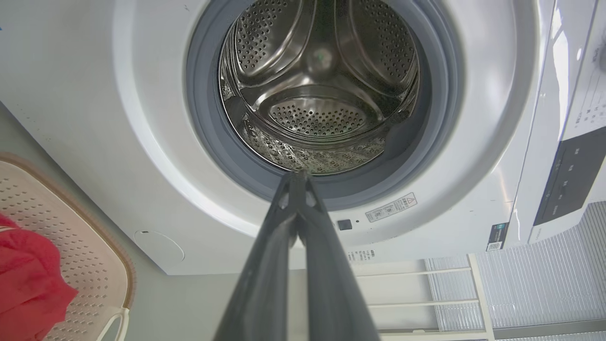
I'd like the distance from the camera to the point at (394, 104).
66.6 cm

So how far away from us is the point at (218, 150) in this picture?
35.3 cm

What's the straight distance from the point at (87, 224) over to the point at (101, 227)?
1.7 cm

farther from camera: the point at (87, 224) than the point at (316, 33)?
no

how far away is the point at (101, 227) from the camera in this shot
33.7 cm

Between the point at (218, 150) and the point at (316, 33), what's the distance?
41.6 cm

